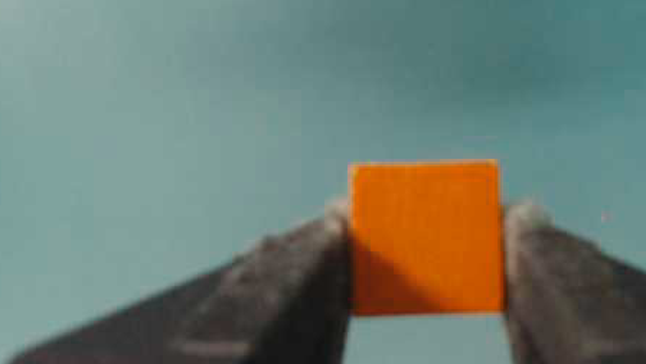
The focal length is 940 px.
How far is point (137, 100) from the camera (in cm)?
33.1
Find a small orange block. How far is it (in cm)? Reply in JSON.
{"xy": [426, 236], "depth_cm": 14.6}
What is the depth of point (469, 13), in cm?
32.5
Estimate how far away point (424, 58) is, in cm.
32.5
